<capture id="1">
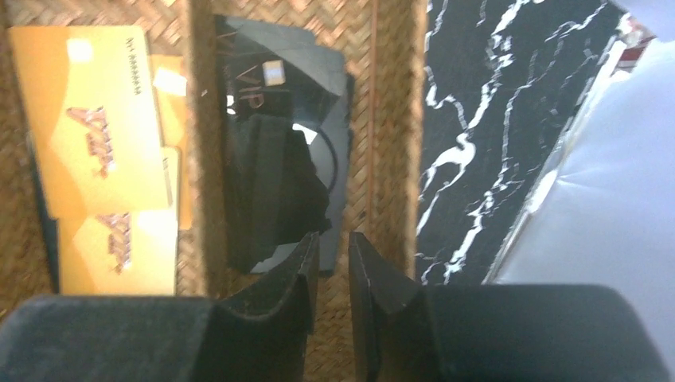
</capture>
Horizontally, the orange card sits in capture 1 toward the left.
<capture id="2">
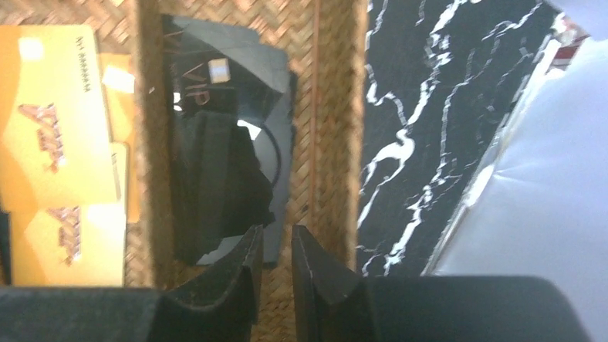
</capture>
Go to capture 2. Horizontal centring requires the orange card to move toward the right.
